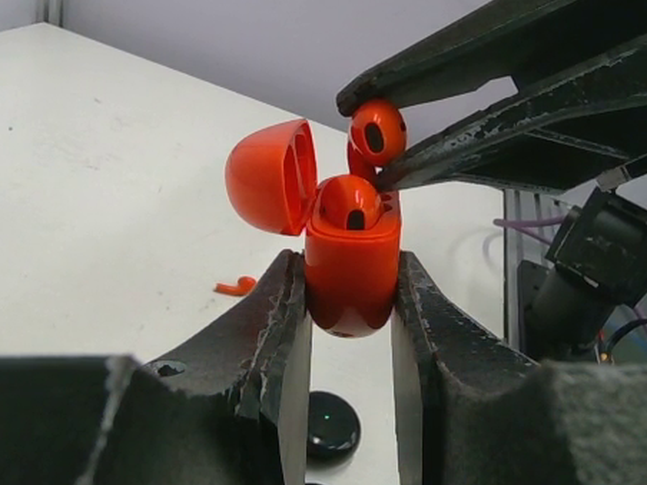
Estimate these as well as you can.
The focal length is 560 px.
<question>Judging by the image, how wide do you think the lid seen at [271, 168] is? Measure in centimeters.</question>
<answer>Close to 2.1 cm.</answer>
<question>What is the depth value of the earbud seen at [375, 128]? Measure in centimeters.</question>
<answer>It's about 12.3 cm away.</answer>
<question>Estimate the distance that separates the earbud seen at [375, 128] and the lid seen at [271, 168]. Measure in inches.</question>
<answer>~1.0 in</answer>
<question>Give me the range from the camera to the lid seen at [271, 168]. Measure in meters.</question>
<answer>The depth is 0.115 m.</answer>
